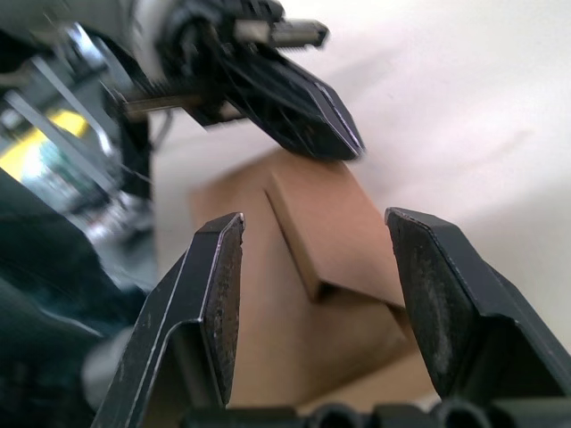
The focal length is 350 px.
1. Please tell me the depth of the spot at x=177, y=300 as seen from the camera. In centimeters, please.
6.2 cm, roughly.
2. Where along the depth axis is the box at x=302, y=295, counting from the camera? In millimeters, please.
Somewhere near 105 mm.
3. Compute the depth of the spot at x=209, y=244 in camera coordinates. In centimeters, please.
Depth: 7.4 cm.
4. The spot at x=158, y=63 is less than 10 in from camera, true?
Yes
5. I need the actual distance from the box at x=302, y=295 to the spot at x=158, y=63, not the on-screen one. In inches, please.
Best guess: 5.1 in.
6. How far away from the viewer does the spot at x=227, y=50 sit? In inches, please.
5.8 in, roughly.
